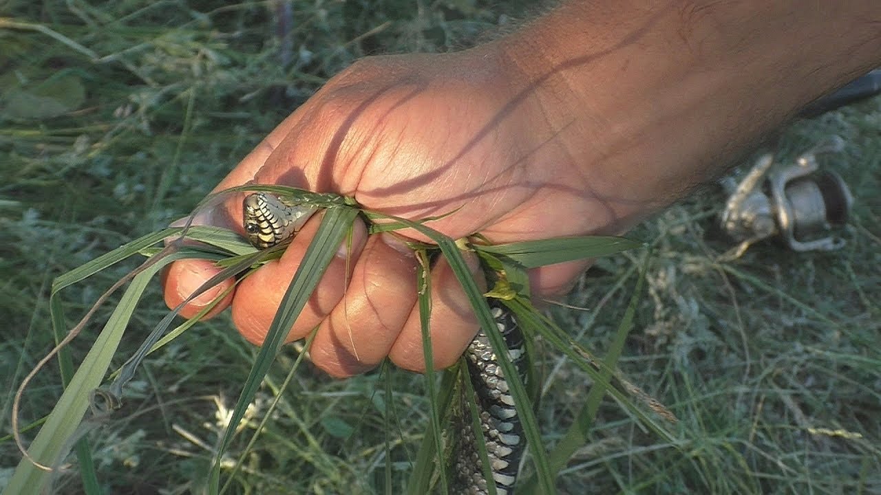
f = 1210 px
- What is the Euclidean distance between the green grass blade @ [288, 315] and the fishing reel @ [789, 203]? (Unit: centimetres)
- ~35.7 cm
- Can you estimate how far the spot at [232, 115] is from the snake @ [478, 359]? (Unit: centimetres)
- ~26.1 cm
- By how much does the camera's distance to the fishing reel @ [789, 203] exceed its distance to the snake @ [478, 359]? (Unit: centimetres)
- ~21.1 cm
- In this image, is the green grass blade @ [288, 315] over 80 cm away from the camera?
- No
